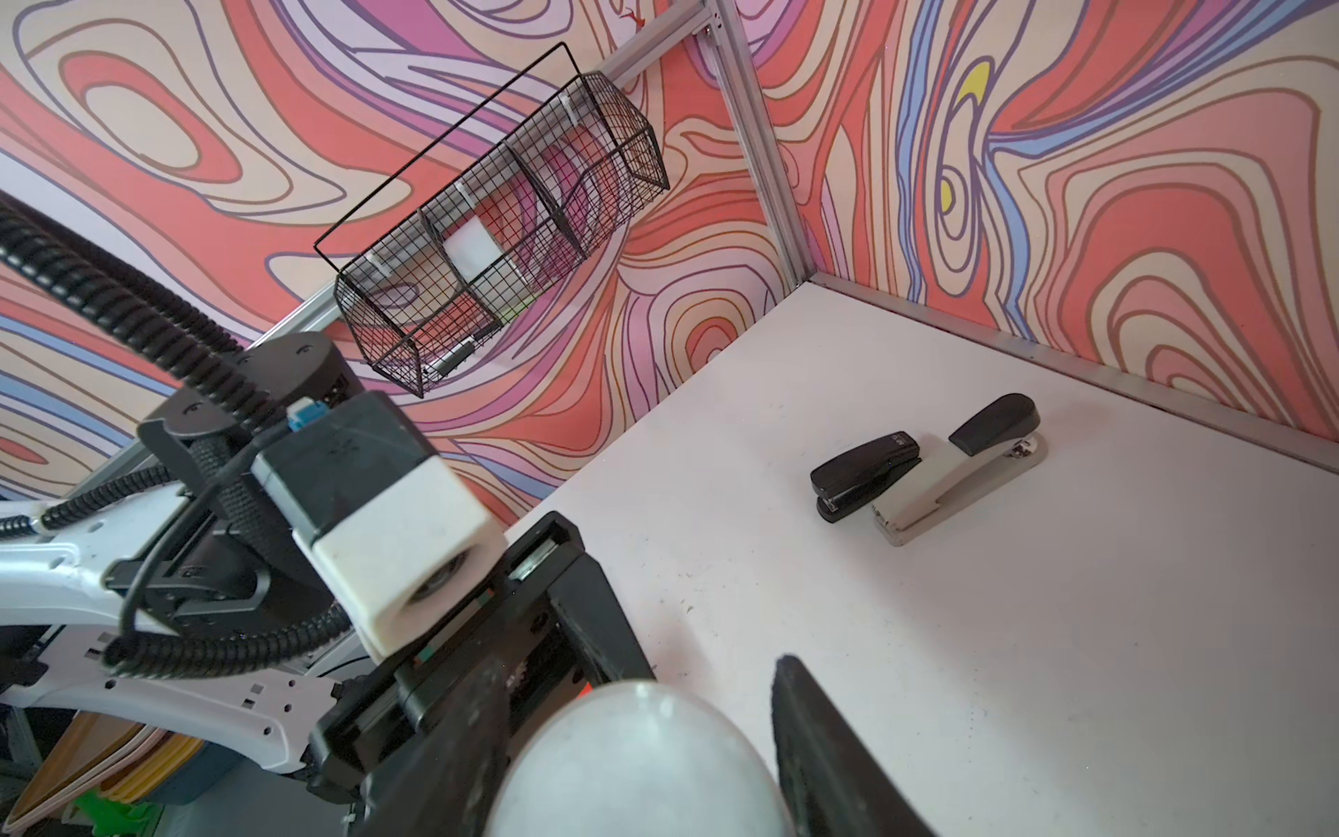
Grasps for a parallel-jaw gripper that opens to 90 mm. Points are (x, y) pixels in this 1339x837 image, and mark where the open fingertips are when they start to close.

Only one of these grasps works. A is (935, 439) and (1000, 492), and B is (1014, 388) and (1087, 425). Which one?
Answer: A

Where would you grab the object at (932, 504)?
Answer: [[925, 448], [992, 499]]

